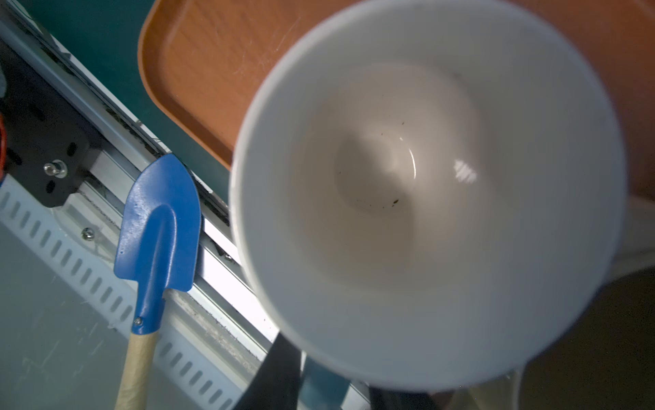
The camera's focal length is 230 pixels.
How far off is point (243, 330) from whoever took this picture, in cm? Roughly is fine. 18 centimeters
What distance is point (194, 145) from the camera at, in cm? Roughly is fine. 16 centimeters
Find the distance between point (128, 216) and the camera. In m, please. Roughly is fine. 0.17 meters
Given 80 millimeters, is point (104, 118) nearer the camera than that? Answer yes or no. no
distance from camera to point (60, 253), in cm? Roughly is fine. 18 centimeters
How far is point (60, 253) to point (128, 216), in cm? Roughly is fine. 8 centimeters
